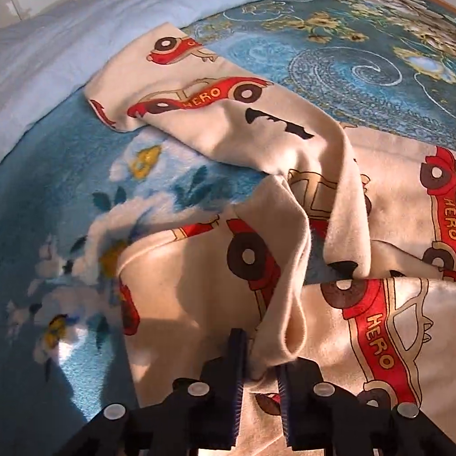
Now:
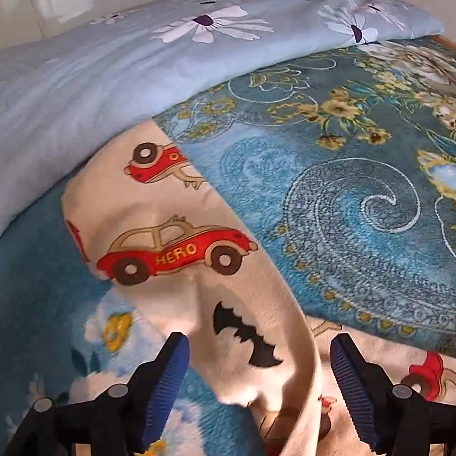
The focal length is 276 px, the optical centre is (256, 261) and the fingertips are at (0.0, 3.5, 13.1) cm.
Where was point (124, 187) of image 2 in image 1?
[147, 69]
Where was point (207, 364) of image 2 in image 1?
[244, 143]
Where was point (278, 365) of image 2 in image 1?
[310, 139]
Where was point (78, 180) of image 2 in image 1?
[103, 72]
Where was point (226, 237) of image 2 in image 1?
[245, 79]
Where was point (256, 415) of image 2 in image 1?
[297, 189]
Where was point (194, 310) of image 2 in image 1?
[225, 119]
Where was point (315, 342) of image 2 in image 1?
[340, 126]
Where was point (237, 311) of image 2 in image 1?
[265, 111]
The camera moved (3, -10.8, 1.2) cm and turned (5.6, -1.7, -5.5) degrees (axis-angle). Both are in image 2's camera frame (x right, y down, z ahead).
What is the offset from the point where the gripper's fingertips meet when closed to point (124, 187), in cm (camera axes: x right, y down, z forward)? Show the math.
In image 1: (147, 69)
Lens distortion: too large to triangulate
Depth ≈ 20.0 cm
Right of the camera ≈ -10.7 cm
Down from the camera ≈ -6.0 cm
From the fingertips = (right, down, depth) − fingertips = (-10.7, -6.0, 20.0) − (0.0, 3.5, 13.1) = (-10.7, -9.5, 6.9) cm
Between the fingers? no
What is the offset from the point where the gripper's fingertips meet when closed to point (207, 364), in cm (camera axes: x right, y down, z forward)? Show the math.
In image 1: (244, 143)
Lens distortion: small
With the camera's turn undone = (244, 143) rotated by (-5.6, 1.7, 5.5) degrees = (262, 174)
Shift in y = 174 − 364 = -190 px
Pixels from centre = 174 − 261 = -87 px
Depth = (focal length × move down − pixels from centre × move ahead) / shift = (276 × (-10.8) − (-87) × 1.2) / (-190) = (-2980.8 − (-104.4)) / (-190) = -2876.4 / (-190) = 15.1 cm
Right of the camera ≈ -2.9 cm
Down from the camera ≈ 6.0 cm
From the fingertips = (right, down, depth) − fingertips = (-2.9, 6.0, 15.1) − (0.0, 3.5, 13.1) = (-2.9, 2.5, 2.0) cm
Between the fingers? no
